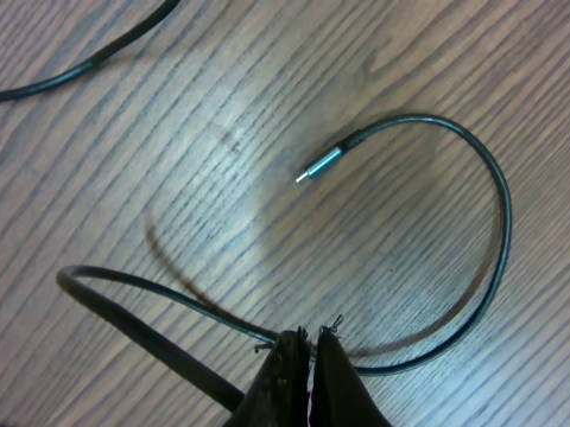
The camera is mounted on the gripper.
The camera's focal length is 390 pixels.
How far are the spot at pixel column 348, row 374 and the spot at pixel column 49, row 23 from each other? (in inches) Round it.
roughly 9 in
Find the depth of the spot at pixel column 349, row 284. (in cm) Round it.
roughly 22 cm
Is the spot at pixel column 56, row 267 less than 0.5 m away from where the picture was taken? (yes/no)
yes
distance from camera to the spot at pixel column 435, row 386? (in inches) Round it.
roughly 9 in
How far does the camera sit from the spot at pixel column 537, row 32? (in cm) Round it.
roughly 19 cm
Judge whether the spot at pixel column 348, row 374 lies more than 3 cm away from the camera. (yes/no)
yes
